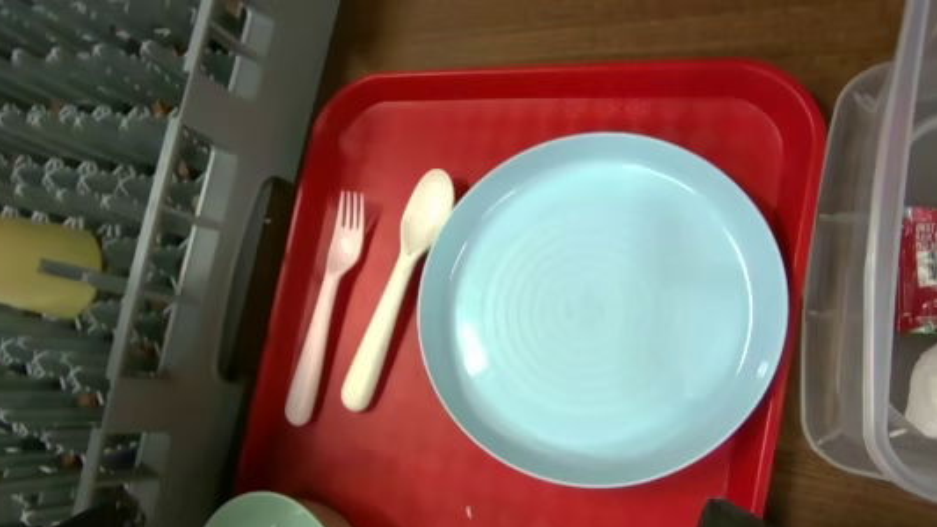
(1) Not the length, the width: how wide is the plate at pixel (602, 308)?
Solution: 184 millimeters
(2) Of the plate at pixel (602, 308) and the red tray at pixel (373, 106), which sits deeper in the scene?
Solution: The red tray
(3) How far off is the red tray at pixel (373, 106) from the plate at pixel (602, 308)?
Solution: 212 millimeters
